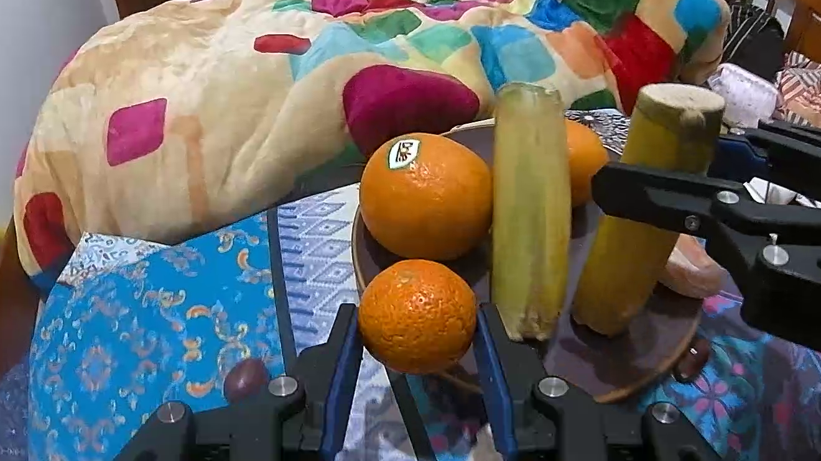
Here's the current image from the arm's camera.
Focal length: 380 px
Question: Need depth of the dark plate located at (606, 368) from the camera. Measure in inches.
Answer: Approx. 6 in.

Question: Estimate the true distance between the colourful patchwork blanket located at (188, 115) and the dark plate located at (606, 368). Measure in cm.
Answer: Approx. 45 cm.

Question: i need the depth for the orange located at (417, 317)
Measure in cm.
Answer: Approx. 10 cm.

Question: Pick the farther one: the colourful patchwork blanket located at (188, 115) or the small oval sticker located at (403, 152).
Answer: The colourful patchwork blanket.

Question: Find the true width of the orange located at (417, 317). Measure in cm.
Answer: Approx. 3 cm.

